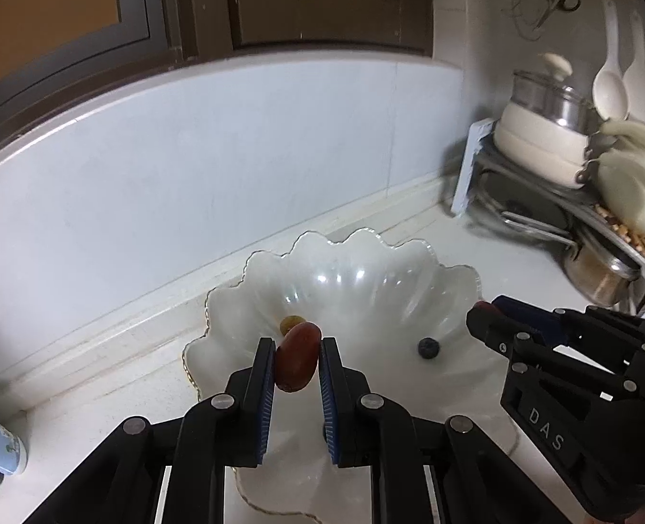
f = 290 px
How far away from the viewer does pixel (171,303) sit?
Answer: 27.2 cm
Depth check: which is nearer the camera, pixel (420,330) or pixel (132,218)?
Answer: pixel (132,218)
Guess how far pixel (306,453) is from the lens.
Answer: 19.7 cm
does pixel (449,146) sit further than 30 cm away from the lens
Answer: yes
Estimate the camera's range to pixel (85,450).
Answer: 17.3 cm
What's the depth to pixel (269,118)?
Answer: 24.1 cm
